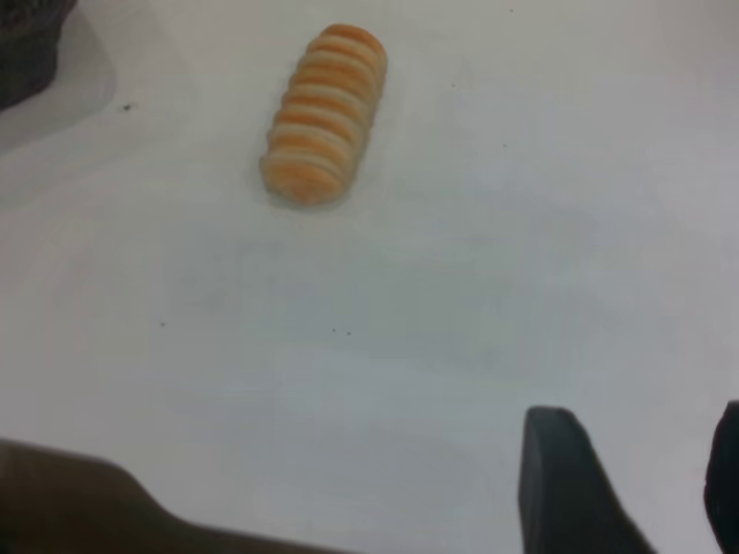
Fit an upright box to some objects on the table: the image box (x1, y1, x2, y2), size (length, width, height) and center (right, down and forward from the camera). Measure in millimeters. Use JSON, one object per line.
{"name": "brown bread roll", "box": [261, 24, 387, 204], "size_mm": [137, 60, 45], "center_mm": [-28, -108, 487]}

